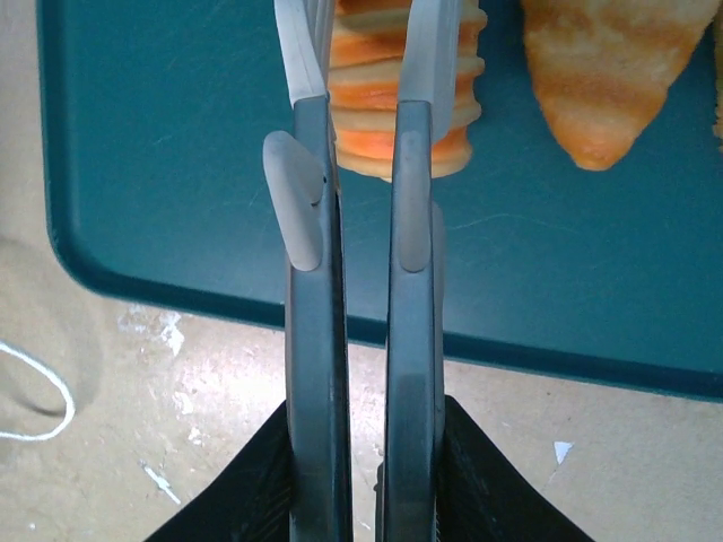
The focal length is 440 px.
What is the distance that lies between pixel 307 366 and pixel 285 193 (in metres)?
0.03

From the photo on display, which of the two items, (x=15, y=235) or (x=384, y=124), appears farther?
(x=15, y=235)

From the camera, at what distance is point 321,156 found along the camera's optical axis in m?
0.08

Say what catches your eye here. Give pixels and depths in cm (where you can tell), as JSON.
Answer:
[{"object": "ridged croissant", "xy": [390, 125]}, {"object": "teal tray", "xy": [171, 136], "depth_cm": 22.3}]

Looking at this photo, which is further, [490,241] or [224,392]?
[224,392]

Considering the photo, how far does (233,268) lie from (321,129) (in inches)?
6.55

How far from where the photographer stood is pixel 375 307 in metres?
0.23

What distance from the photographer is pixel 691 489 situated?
230 mm

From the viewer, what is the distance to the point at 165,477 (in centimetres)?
27.7

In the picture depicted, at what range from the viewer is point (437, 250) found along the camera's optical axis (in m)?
0.08

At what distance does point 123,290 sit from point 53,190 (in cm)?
6.4

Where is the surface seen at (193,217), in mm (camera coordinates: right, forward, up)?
(-88, 232, 27)

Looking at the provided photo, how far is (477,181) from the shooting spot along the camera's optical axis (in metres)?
0.21

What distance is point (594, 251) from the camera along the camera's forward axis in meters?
0.21

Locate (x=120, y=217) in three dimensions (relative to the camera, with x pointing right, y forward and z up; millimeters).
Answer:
(-131, 238, 28)

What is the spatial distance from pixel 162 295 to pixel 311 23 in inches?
7.59

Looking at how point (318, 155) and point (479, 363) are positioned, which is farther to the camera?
point (479, 363)

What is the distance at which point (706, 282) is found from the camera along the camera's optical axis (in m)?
0.20
